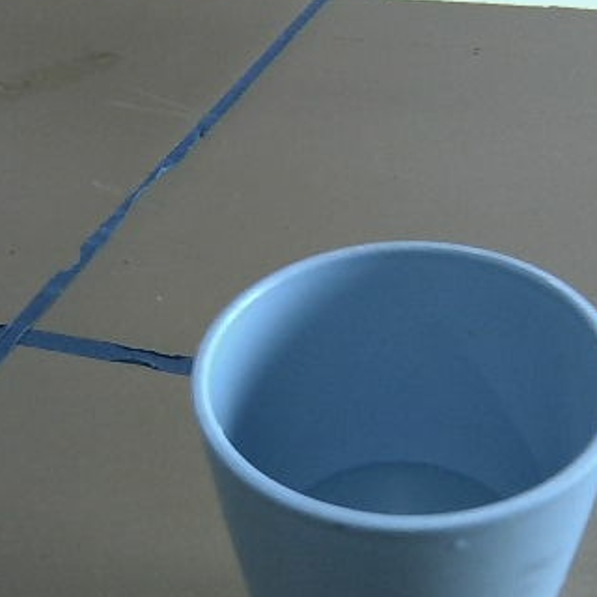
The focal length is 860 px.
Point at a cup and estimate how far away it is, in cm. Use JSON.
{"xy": [413, 403], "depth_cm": 20.8}
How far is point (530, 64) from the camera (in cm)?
51.1
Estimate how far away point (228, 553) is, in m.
0.260
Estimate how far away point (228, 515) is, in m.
0.168
